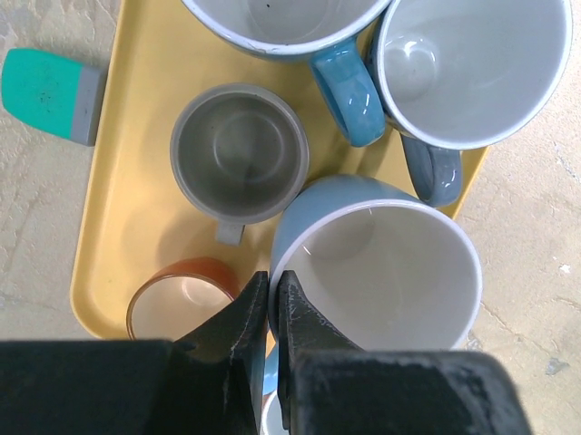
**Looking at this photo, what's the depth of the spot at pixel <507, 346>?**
About 10.5in

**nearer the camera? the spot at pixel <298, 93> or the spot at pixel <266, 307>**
The spot at pixel <266, 307>

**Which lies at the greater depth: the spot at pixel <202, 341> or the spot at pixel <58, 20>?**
The spot at pixel <58, 20>

